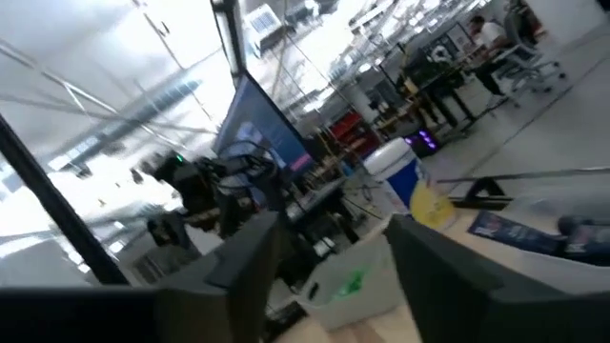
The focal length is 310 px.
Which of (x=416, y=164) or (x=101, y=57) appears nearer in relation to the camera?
(x=416, y=164)

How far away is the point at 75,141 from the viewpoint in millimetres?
3696

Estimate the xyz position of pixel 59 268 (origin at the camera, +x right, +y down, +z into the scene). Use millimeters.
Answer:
(-2982, 1146, 3690)

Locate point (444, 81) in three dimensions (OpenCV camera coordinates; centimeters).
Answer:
(198.1, -131.5, 436.3)

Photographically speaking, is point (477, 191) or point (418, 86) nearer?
point (477, 191)

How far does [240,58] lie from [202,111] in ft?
4.569

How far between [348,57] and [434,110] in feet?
5.222

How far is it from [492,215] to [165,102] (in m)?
4.221

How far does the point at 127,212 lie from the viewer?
470.1 centimetres

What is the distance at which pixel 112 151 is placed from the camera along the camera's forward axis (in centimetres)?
410.8

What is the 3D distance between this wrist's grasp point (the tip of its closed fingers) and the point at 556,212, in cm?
46.5

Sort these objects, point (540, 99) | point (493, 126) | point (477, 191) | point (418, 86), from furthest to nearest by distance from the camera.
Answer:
point (418, 86) > point (493, 126) > point (540, 99) > point (477, 191)

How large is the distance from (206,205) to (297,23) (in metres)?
4.146

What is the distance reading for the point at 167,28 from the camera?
117.11 inches

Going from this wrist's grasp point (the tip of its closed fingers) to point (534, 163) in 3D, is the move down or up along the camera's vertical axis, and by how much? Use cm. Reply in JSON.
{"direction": "up", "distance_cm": 9.9}

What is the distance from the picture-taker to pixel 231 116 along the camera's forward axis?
135.9 centimetres

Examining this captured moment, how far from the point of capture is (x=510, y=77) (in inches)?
150.51

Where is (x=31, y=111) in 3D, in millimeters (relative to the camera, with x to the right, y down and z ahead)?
(-2744, -619, 3054)

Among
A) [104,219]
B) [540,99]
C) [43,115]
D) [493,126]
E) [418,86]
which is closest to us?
[43,115]

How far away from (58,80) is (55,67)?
0.160 meters

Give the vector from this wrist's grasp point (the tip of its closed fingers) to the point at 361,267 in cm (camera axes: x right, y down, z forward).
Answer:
(10.2, 16.9, 50.7)

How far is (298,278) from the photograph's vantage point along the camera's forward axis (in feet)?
2.575

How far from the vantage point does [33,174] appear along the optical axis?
656mm

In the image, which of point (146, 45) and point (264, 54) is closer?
point (146, 45)

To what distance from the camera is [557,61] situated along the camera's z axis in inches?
160.47

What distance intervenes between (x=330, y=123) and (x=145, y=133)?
9.143 feet

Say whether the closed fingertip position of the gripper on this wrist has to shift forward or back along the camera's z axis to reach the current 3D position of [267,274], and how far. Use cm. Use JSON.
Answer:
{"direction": "back", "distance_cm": 2.0}
